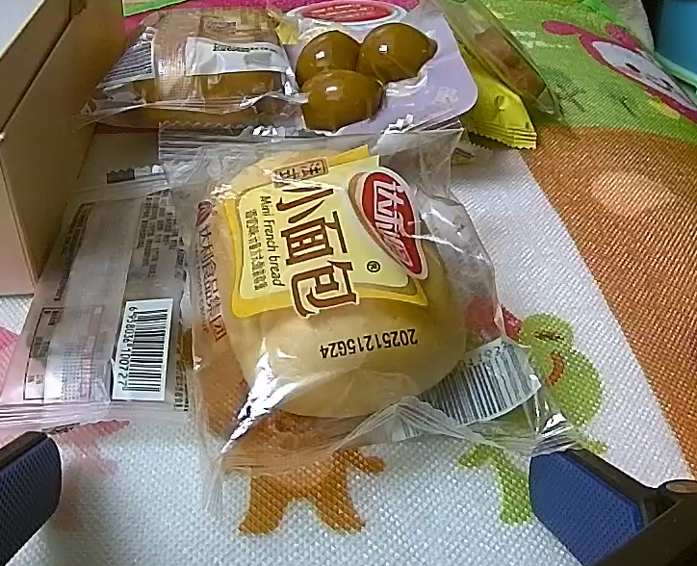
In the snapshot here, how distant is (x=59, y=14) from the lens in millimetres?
209

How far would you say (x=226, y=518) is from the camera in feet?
0.46

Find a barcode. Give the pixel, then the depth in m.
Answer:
[143,351], 0.165 m

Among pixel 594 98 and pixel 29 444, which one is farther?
pixel 594 98

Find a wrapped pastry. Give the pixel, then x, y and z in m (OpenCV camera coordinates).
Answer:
[195,75], at (-0.051, -0.071, 0.234)

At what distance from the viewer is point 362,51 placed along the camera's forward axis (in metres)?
0.24

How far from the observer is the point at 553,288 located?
0.664ft

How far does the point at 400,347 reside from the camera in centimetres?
14.3

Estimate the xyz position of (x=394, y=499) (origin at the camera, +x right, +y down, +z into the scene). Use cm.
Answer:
(1.0, 4.6, 14.7)

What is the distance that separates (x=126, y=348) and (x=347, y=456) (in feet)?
0.19

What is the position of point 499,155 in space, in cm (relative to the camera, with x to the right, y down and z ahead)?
(5.6, -4.7, 26.1)

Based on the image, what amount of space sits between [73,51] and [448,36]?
0.430 feet

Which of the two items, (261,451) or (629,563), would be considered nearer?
(629,563)

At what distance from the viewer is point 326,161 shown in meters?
0.17

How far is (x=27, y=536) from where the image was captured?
0.10 meters

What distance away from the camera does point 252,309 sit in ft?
0.48

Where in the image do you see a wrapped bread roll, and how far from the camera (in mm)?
(331,296), 143 mm

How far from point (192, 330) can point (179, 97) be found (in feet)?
0.33

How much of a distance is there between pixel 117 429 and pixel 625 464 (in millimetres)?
117

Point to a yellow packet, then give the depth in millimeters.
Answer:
(503, 114), 264 millimeters

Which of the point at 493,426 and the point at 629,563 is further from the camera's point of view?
the point at 493,426
